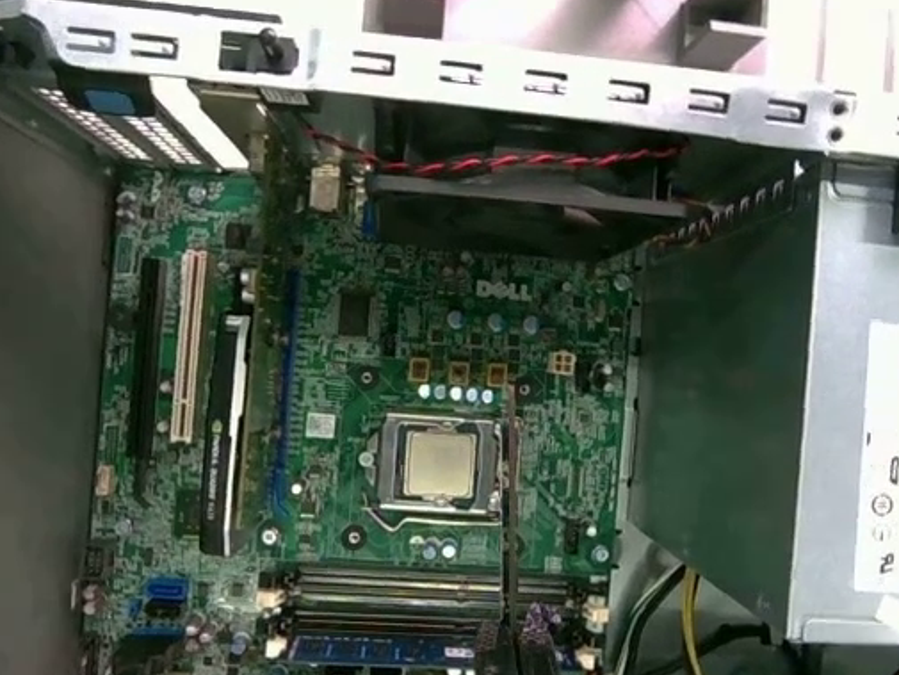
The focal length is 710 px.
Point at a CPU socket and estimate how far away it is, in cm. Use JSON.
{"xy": [437, 458], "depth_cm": 32.9}
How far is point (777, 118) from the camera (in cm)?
18.8
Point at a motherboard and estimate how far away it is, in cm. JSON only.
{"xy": [317, 385], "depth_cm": 33.0}
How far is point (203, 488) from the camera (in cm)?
25.7
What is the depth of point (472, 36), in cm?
34.5
